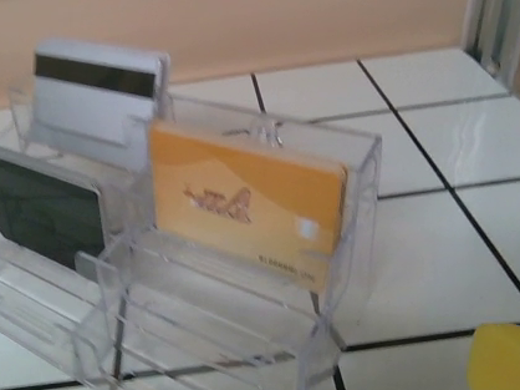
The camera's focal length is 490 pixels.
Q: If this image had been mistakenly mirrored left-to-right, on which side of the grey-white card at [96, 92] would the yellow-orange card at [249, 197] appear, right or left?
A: left
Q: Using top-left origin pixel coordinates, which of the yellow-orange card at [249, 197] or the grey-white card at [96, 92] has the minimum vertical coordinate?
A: the grey-white card
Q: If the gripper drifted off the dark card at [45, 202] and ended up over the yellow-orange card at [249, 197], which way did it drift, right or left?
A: right
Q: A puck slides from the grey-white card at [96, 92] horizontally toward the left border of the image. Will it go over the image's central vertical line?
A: no
